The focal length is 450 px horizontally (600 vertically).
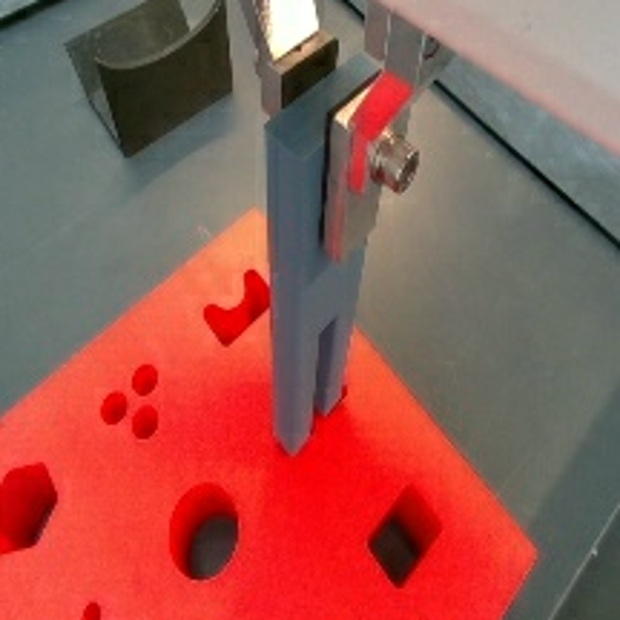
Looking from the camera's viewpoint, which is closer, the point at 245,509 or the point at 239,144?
the point at 245,509

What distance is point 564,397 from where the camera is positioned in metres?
0.317

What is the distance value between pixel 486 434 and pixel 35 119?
447 millimetres

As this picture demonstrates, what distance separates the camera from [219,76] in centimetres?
42.3

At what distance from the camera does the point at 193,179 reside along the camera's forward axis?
0.393 m

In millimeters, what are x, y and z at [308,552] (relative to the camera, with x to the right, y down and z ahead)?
(-1, 90, 223)

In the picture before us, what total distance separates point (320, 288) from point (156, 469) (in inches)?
5.17

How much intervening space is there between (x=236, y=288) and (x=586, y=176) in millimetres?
306

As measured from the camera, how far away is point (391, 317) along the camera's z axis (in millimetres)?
340

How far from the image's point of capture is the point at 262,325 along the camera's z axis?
275 millimetres

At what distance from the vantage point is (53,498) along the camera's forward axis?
0.259 meters

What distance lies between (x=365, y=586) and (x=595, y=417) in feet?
0.648

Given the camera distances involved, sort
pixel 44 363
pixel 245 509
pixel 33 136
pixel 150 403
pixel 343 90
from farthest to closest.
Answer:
pixel 33 136 → pixel 44 363 → pixel 150 403 → pixel 245 509 → pixel 343 90

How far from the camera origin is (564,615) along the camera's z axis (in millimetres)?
260

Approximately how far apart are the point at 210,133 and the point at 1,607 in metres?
0.316

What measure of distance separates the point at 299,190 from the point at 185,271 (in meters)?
0.180

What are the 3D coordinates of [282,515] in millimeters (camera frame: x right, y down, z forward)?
(-14, 78, 230)

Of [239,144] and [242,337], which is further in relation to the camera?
[239,144]

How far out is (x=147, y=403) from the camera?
25.1 cm

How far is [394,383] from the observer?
263mm

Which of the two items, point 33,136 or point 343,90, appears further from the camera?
point 33,136

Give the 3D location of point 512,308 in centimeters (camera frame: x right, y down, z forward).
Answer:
(15.4, -0.1, 34.7)

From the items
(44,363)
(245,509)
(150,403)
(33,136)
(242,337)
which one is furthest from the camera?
(33,136)
